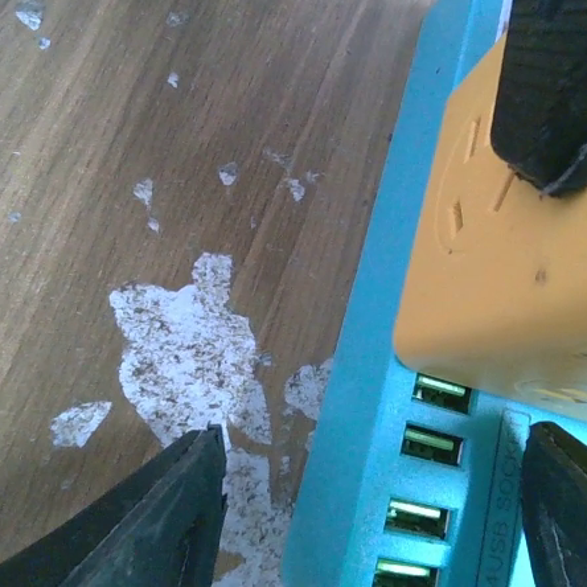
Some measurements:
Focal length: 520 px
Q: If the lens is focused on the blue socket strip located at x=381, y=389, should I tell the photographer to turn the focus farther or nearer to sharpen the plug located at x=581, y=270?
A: nearer
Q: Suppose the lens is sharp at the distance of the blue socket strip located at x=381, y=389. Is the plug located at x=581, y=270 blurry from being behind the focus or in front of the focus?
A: in front of the focus
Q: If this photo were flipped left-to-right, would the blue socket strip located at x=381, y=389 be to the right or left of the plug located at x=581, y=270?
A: right
